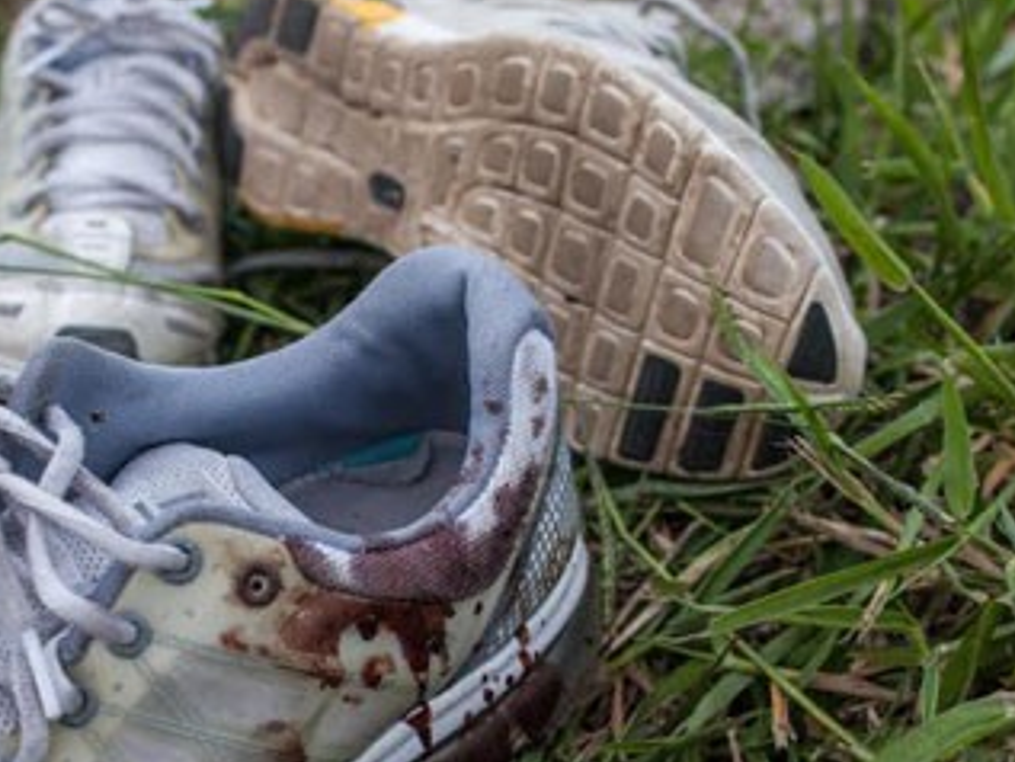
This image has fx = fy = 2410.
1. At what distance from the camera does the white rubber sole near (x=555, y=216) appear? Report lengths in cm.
86.3 centimetres.
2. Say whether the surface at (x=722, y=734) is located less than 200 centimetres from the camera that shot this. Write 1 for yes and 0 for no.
1
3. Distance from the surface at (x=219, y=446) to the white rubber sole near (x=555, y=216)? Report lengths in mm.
184 millimetres.
